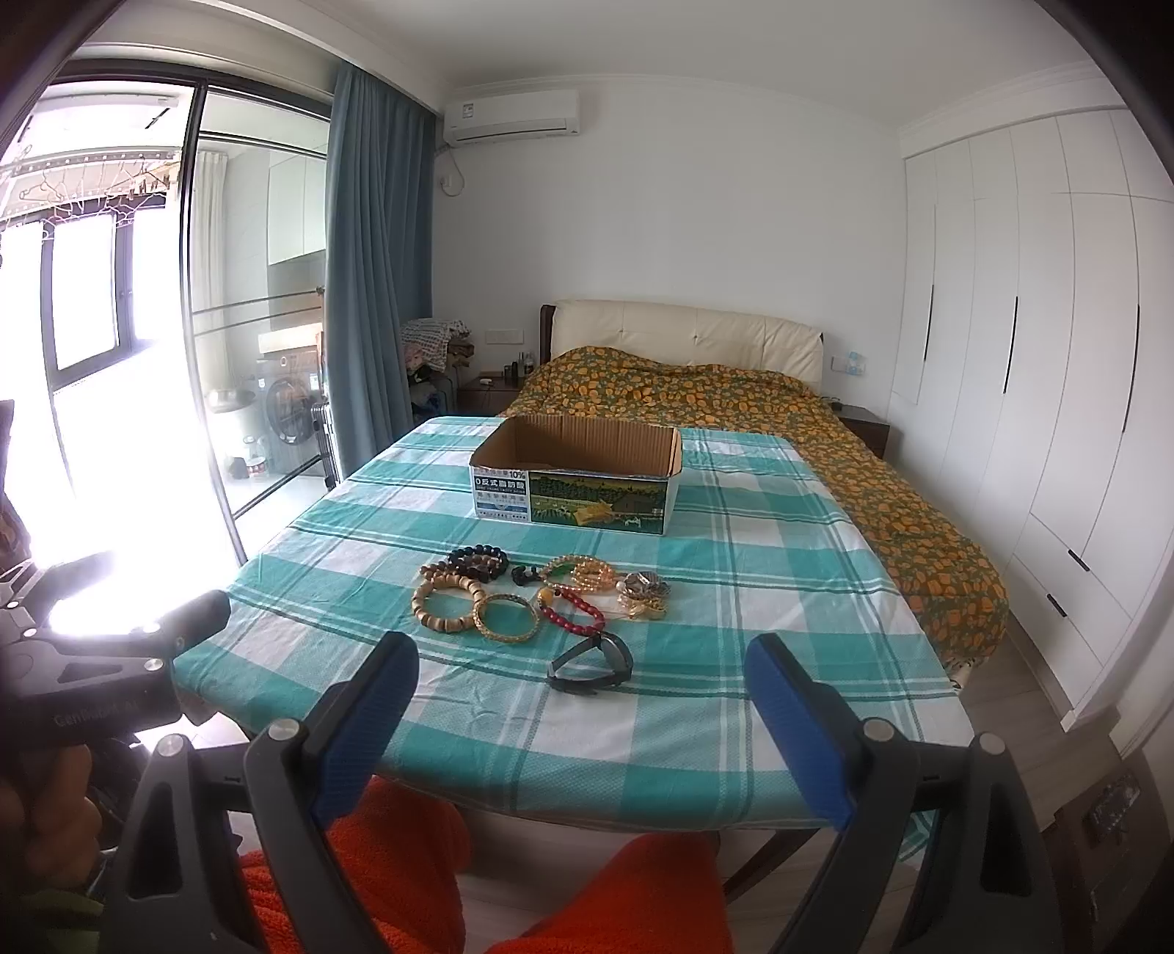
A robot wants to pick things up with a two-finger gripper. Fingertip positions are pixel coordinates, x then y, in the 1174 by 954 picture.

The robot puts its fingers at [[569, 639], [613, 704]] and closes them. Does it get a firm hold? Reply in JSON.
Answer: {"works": true}

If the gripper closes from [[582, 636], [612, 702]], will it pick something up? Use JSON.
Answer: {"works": true}

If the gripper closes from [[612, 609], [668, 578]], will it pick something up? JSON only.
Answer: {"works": true}

